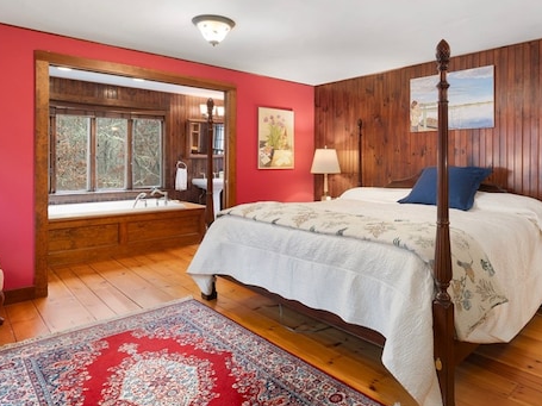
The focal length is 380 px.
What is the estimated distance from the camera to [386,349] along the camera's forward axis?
175cm

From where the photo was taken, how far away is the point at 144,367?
229 centimetres

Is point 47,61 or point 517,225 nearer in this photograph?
point 517,225

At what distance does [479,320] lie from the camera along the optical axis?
5.82 ft

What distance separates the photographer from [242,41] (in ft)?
11.7

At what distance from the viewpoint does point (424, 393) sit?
5.37 ft

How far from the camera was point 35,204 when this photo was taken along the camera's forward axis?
359 centimetres

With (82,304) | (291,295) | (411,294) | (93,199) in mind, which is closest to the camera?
(411,294)

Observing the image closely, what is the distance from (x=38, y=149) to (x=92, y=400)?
2.42 meters

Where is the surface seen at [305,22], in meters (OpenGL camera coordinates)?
(0.28, 1.46, -3.01)

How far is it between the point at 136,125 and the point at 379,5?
16.4ft

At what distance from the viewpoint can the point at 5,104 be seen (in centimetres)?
339

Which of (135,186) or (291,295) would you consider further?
(135,186)

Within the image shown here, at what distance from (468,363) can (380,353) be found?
20.2 inches

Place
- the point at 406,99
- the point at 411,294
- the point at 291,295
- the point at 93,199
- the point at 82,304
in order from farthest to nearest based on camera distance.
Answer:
the point at 93,199, the point at 406,99, the point at 82,304, the point at 291,295, the point at 411,294

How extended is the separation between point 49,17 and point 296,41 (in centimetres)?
201

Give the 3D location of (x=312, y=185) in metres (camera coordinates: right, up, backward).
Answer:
(0.64, 0.27, -5.66)

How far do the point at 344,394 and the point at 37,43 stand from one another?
371 centimetres

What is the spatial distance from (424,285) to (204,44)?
3122mm

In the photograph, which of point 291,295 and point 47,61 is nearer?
point 291,295

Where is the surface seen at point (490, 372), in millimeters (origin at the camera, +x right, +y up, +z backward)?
(1244, -958, -2083)

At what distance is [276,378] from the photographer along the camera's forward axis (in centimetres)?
211

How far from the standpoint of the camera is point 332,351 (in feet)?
7.88
